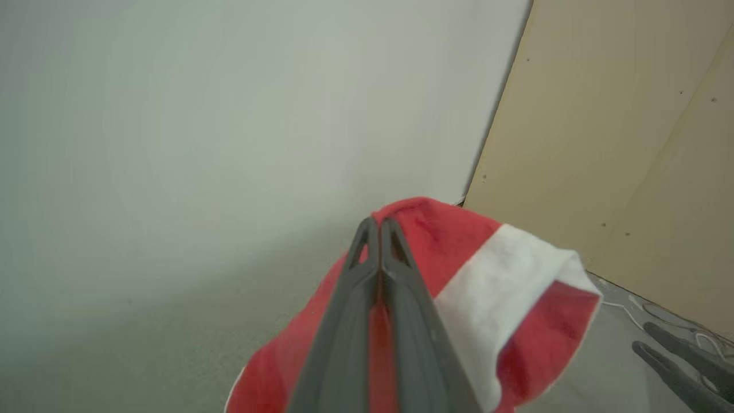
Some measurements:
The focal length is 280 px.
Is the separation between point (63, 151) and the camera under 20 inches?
yes
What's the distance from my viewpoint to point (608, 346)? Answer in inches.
16.7 inches
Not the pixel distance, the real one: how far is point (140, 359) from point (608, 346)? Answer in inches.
24.7 inches
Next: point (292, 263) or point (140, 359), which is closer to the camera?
point (140, 359)
